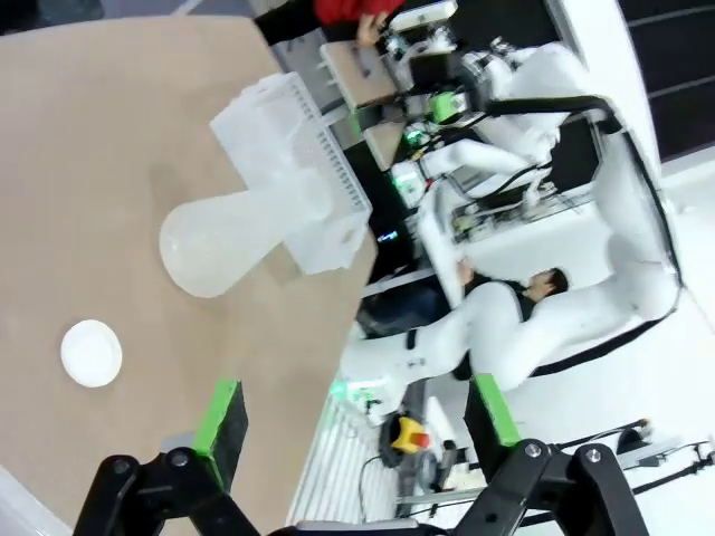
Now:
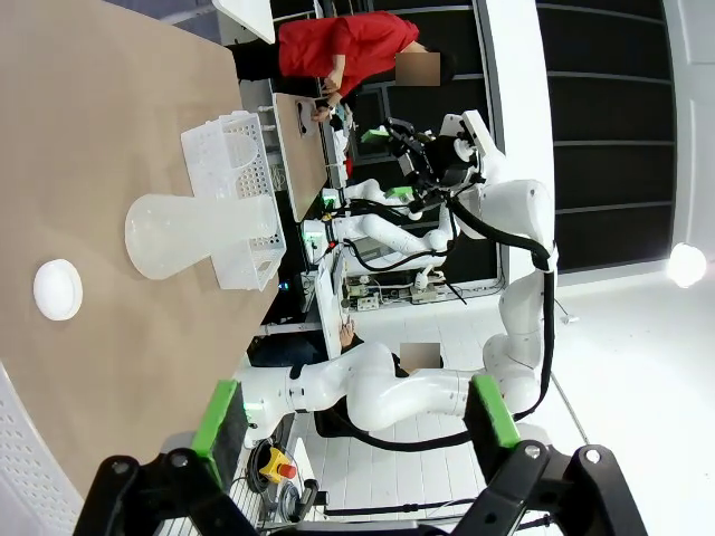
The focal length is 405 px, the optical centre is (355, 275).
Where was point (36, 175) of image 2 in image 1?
[32, 237]
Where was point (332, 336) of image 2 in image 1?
[448, 279]
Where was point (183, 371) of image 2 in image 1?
[276, 381]
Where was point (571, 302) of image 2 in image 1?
[682, 189]
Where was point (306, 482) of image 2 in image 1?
[445, 444]
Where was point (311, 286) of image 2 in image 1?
[417, 230]
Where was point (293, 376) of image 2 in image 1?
[409, 346]
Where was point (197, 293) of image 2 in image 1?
[275, 288]
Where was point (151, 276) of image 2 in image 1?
[205, 294]
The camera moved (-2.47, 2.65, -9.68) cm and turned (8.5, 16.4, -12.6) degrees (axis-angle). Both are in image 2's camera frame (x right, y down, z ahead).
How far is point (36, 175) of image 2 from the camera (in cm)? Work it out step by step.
In image 1: (32, 237)
Lens distortion: too large to triangulate
Estimated depth: about 26.7 cm
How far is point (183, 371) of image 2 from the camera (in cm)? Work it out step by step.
In image 1: (276, 381)
Lens distortion: too large to triangulate
Estimated depth: about 50.0 cm
